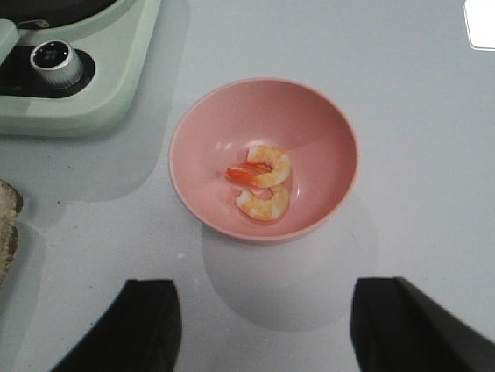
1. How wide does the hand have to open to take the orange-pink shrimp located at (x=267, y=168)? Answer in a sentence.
For the orange-pink shrimp located at (x=267, y=168), the width is 1.7 inches.
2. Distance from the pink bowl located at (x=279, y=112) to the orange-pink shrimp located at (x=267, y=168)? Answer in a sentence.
The straight-line distance between the orange-pink shrimp located at (x=267, y=168) and the pink bowl located at (x=279, y=112) is 1.8 inches.
